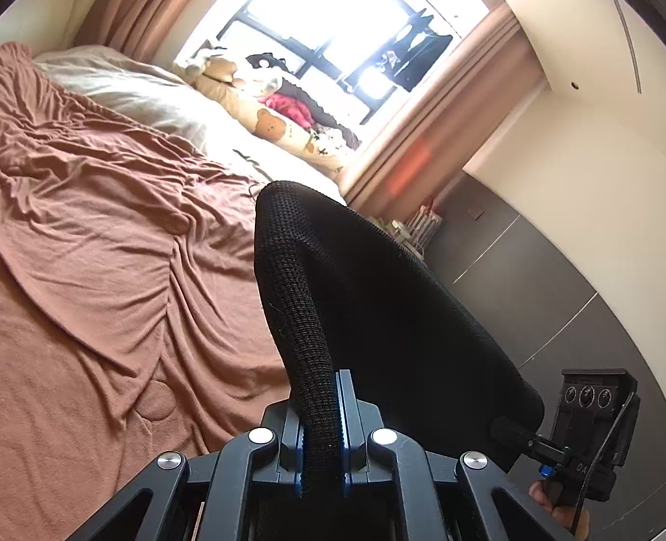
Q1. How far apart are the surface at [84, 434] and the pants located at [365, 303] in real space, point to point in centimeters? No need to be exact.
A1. I'd say 30 centimeters.

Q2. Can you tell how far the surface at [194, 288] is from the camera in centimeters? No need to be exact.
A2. Close to 46 centimeters.

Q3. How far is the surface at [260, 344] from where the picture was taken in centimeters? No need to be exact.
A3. I'd estimate 46 centimeters.

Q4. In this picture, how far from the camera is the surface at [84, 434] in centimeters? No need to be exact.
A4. About 18 centimeters.

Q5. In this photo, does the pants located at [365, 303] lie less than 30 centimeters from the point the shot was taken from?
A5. yes

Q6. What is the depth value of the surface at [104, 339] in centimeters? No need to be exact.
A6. It's roughly 27 centimeters from the lens.

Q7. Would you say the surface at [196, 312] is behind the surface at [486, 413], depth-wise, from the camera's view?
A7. yes

